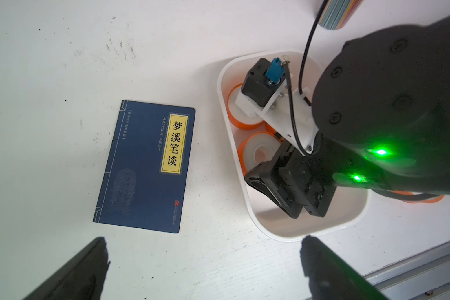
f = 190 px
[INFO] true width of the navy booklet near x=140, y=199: 126 mm
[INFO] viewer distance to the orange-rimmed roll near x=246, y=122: 308 mm
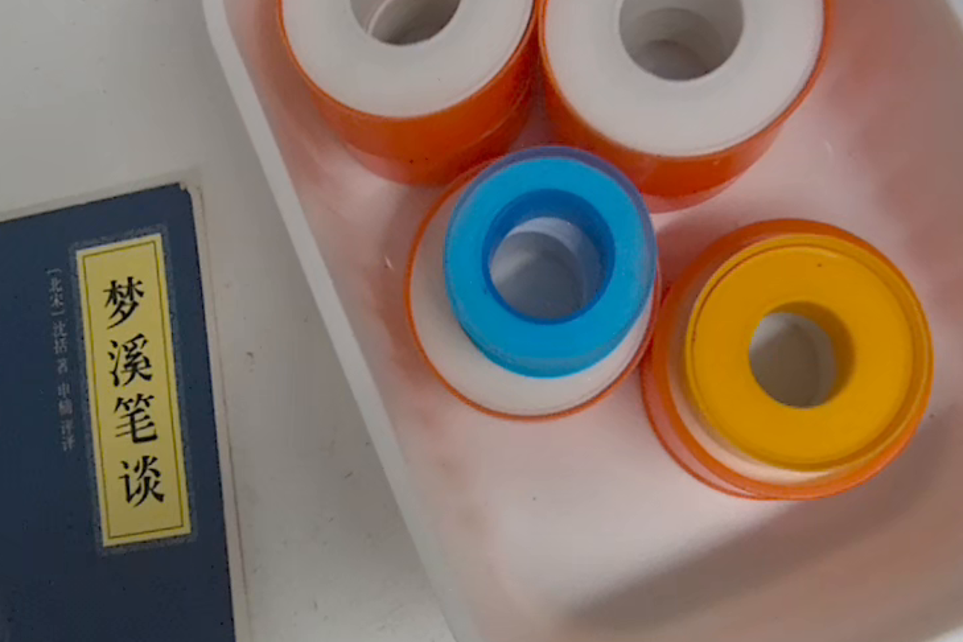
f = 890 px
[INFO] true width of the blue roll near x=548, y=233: 54 mm
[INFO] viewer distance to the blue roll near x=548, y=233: 243 mm
